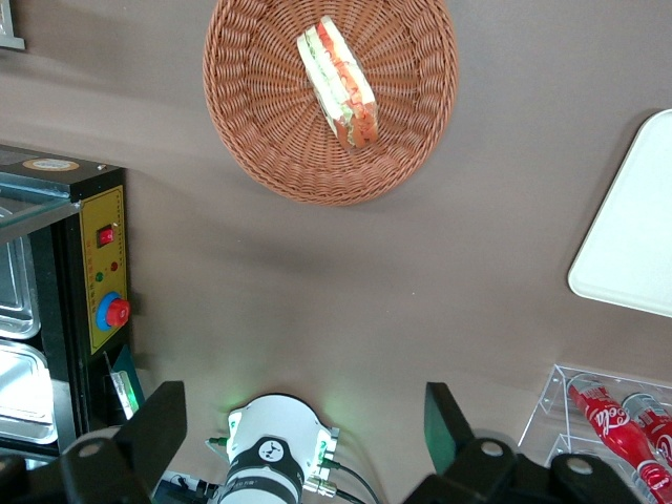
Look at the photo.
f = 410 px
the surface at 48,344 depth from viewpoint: 54.9 cm
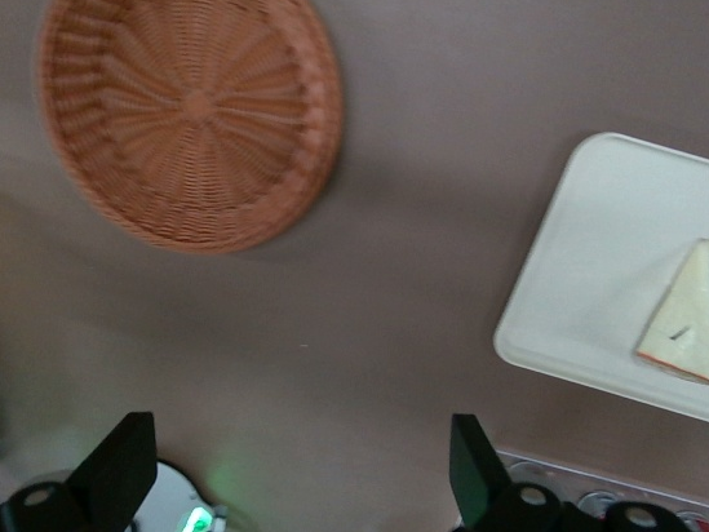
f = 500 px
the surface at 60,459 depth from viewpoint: 73.0 cm
